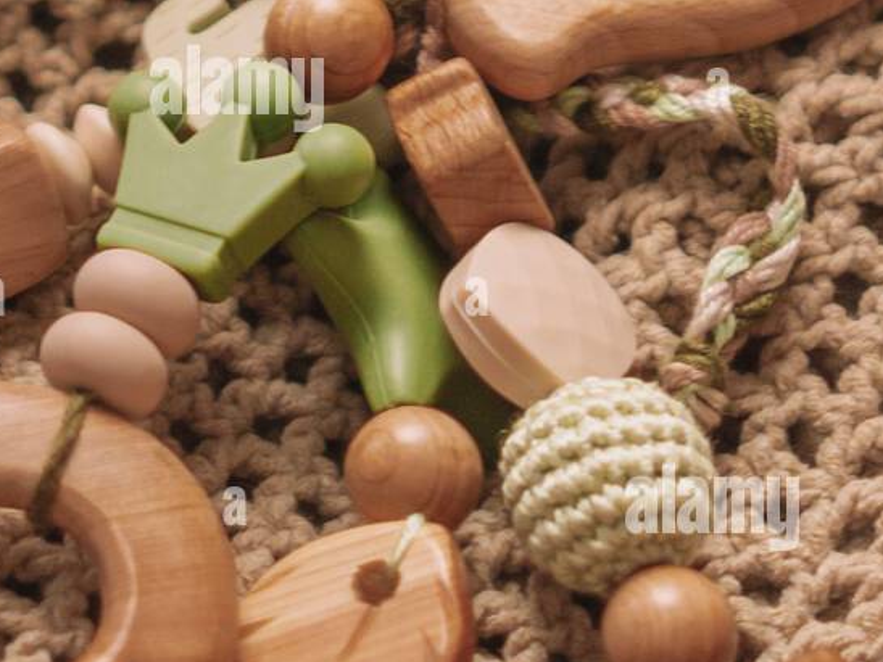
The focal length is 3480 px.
<question>I'd like to know the width of the green crochet bead @ (596,479). In inches, please. Number only.</question>
<answer>0.9</answer>
<question>I'd like to know the width of the green silicone crown bead @ (223,176). In inches, please. Number only.</question>
<answer>1.2</answer>
<question>Checking: how far is the green silicone crown bead @ (223,176) from my camera right now, in inches? Number only.</question>
<answer>16.2</answer>
<question>Distance, the green crochet bead @ (596,479) to the green silicone crown bead @ (223,176), in inches? Number only.</question>
<answer>2.2</answer>
